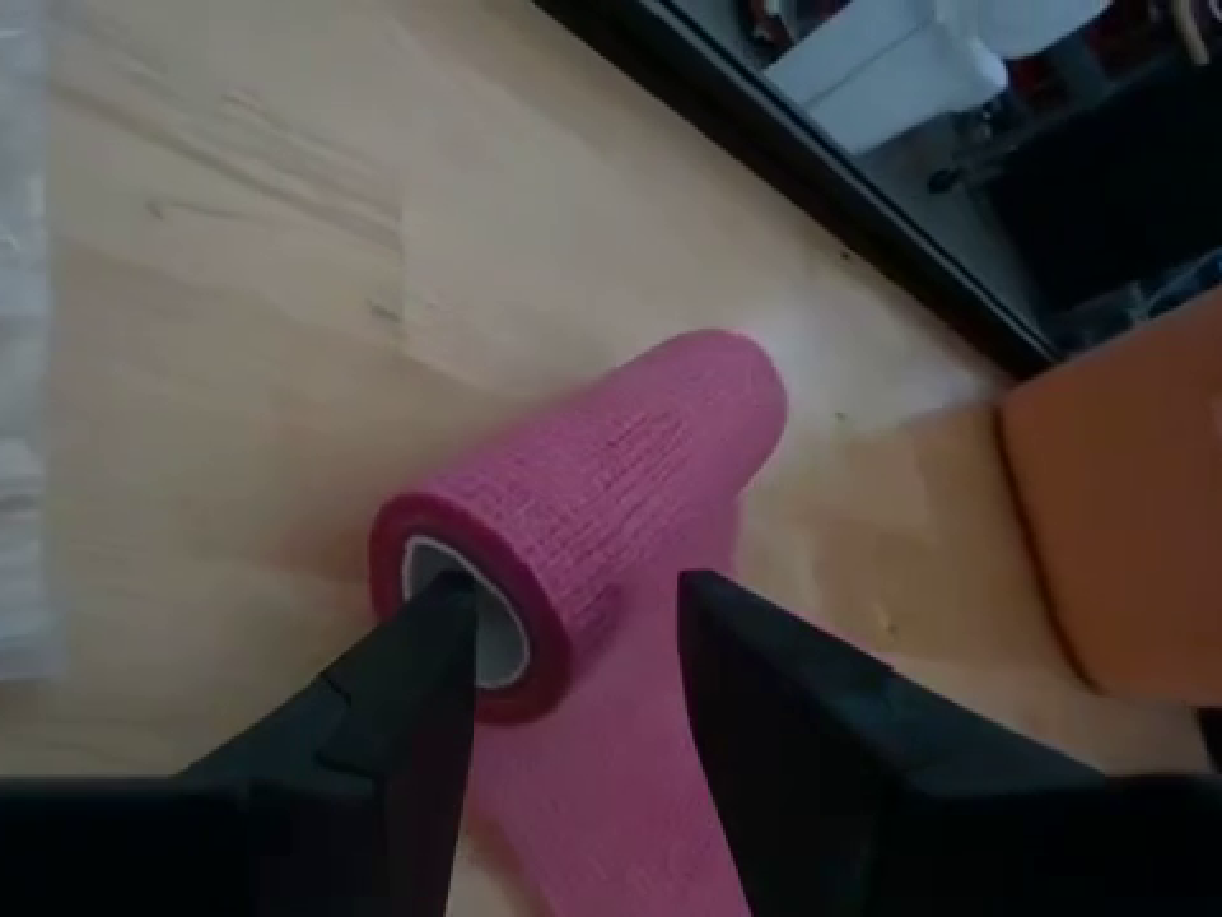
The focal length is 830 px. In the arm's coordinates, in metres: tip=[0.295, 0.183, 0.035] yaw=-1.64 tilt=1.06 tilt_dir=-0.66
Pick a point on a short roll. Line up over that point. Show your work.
Short roll: at (596, 497)
Going straight down, the gripper lands at: (569, 611)
Offset right in the picture ≈ 0.008 m
Offset up in the picture ≈ 0.020 m
Picture right, in the arm's axes = (cos(yaw), sin(yaw)) = (cos(-1.64), sin(-1.64)) = (-0.069, -0.998)
Picture up, in the arm's axes = (-sin(yaw), cos(yaw)) = (0.998, -0.069)
Move = offset right × picture right + offset up × picture up = 0.008 × (-0.069, -0.998) + 0.020 × (0.998, -0.069) = (0.019, -0.009) m
Goal = tip + move = (0.295, 0.183) + (0.019, -0.009) = (0.314, 0.174) m
Length of the move = √(0.019² + (-0.009)²) = 0.021 m
Lined up before the move (within 0.02 m)? 0.021 ≥ 0.02, so no
